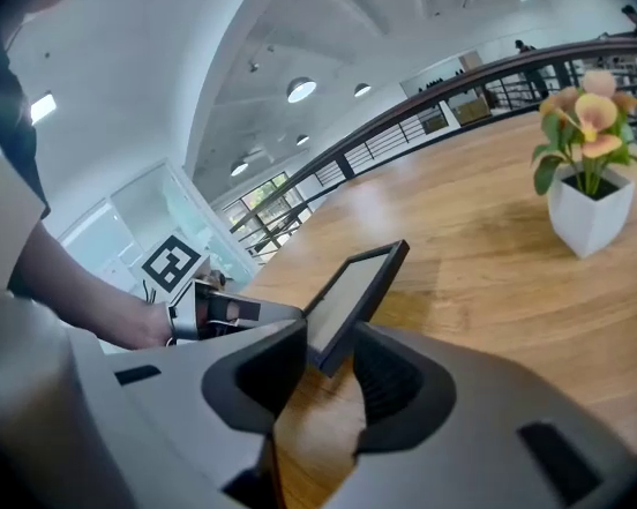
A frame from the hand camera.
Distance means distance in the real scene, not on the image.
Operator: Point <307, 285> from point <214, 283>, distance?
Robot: 17 cm
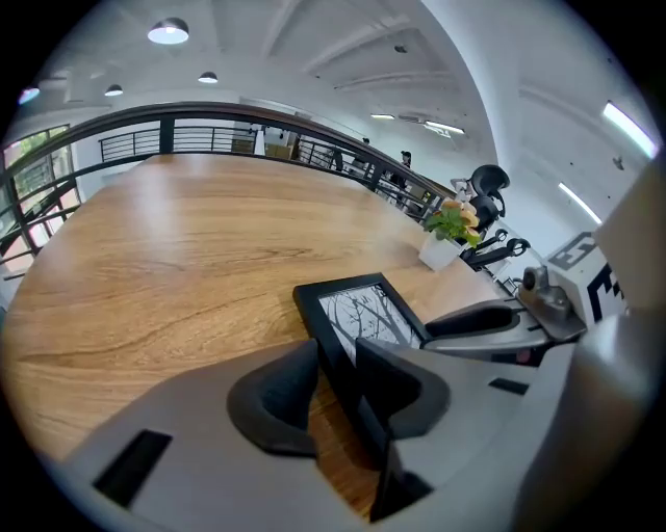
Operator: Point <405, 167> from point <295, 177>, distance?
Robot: 108 cm
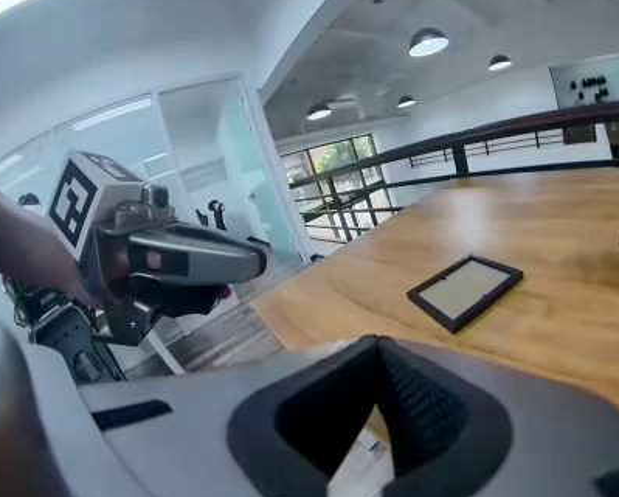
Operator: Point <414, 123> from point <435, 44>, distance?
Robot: 393 cm
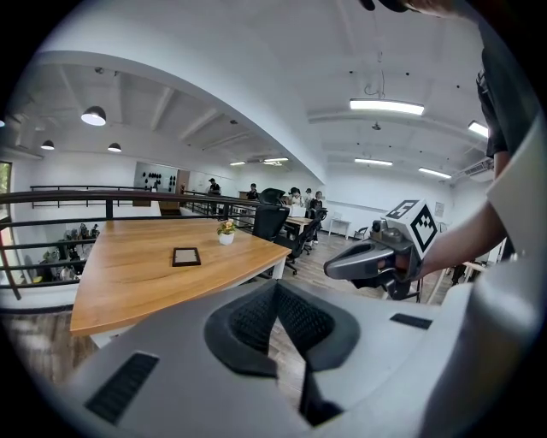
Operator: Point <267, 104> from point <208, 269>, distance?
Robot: 251 cm
